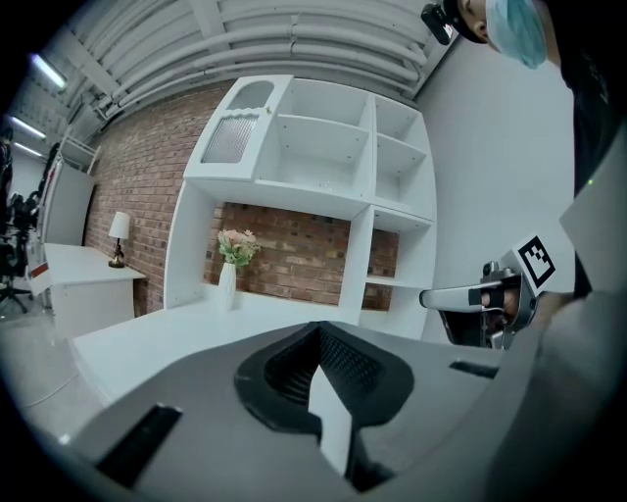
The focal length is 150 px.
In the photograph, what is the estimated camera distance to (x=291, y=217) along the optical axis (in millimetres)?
763

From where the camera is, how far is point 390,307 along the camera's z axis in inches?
26.41

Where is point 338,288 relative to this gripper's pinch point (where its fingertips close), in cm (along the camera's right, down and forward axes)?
(11.7, 15.4, 65.1)

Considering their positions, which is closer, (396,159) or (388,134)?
(396,159)

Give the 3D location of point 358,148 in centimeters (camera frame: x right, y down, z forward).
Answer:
(20.3, -47.4, 60.0)

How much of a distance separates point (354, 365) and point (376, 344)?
1.6cm

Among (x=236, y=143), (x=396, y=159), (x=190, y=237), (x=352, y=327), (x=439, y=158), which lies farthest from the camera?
(x=439, y=158)

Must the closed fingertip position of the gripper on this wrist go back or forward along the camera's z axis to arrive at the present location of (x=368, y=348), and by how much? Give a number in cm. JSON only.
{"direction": "back", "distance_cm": 4.7}

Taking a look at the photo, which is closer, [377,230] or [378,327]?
[378,327]

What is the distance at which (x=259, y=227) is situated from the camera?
750 mm

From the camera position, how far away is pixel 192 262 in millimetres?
561

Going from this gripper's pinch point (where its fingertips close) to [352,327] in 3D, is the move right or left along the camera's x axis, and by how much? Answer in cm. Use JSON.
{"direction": "right", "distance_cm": 1.8}

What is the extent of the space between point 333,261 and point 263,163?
55.6cm

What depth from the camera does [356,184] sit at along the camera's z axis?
0.629 metres

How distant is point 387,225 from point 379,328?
52.1 cm

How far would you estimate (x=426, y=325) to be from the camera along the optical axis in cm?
74.7

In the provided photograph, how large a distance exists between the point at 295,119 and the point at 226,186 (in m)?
0.388

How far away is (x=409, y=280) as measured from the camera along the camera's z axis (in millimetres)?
580

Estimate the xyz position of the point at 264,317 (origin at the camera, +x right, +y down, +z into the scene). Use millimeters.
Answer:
(-234, 313, 629)

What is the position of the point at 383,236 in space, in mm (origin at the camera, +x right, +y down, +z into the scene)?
(390, -73, 793)

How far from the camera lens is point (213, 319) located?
0.478 meters

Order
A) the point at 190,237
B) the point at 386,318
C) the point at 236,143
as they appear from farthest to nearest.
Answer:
the point at 386,318
the point at 190,237
the point at 236,143

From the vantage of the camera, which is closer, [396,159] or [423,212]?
[423,212]

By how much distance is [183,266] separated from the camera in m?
0.503

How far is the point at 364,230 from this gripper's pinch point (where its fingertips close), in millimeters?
438

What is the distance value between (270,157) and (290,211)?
11.28 inches

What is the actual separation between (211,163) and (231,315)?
613 mm
